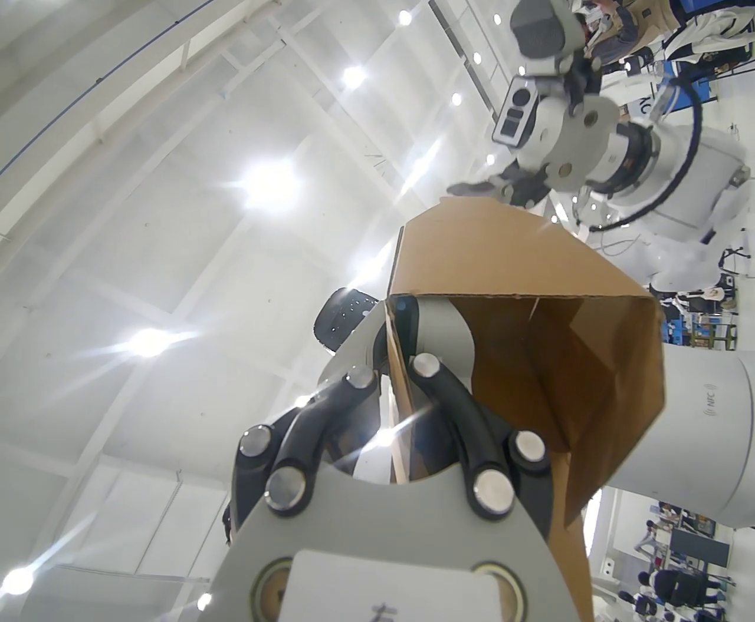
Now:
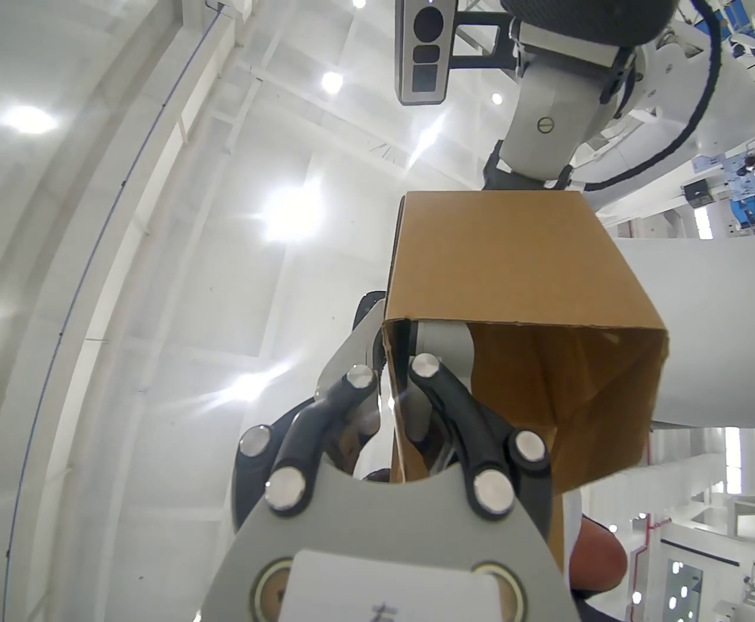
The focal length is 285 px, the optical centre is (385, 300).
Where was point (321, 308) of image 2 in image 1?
[261, 288]
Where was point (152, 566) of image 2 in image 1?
out of view
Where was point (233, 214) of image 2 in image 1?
[204, 159]
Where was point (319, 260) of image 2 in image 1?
[277, 239]
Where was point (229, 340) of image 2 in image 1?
[149, 286]
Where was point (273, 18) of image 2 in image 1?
out of view
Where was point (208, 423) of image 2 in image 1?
[91, 369]
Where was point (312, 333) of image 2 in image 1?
[243, 309]
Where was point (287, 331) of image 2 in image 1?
[217, 299]
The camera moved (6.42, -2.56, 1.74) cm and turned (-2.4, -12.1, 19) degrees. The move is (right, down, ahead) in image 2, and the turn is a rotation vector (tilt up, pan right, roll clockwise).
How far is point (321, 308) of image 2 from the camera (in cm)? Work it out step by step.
Same point in image 1: (261, 288)
Lens distortion: small
Without the rotation = (261, 288) rotated by (2.4, 12.1, -19) degrees = (327, 306)
Disparity in x = 327 - 321 = 6 px, too small to triangulate
Depth by eye ≈ 399.7 cm
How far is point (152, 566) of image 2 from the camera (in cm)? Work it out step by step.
Same point in image 1: out of view, so can't triangulate
Depth by eye ≈ 341.1 cm
